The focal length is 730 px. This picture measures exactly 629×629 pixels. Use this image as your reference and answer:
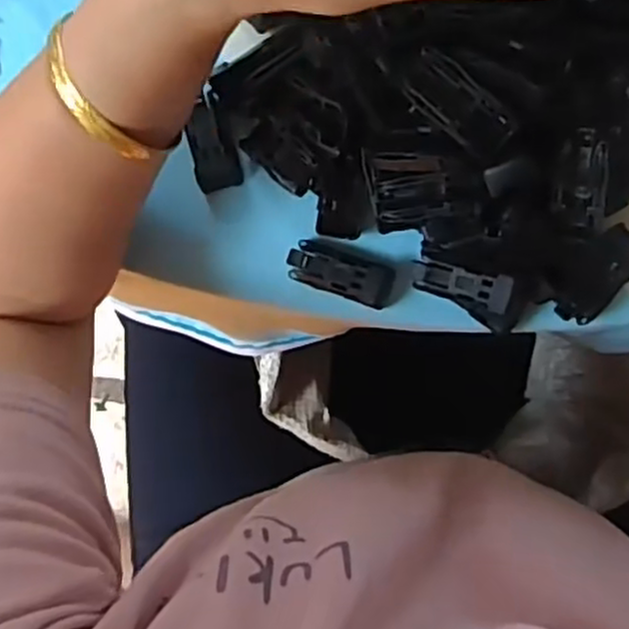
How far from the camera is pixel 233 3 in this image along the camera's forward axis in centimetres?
21.2

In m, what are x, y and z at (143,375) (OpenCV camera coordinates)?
(-0.153, 0.053, 0.671)

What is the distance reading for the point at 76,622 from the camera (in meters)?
0.22

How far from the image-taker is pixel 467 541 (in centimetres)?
30.7

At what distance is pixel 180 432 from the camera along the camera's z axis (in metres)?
0.68

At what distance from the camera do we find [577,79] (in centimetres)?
26.4

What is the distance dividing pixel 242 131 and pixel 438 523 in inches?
7.73

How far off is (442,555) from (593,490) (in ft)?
0.91

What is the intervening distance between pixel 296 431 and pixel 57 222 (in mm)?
295

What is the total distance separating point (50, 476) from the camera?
0.25 meters

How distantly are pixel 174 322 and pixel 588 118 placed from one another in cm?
27.3

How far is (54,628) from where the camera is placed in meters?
0.21

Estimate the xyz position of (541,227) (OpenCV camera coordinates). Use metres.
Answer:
(0.094, -0.037, 0.296)

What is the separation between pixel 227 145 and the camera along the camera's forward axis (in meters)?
0.33

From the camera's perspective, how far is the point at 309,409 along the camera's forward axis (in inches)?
21.14

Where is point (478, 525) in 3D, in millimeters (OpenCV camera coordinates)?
(70, 89, 314)

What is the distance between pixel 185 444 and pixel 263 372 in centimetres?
18.9

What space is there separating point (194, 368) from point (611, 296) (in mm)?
446
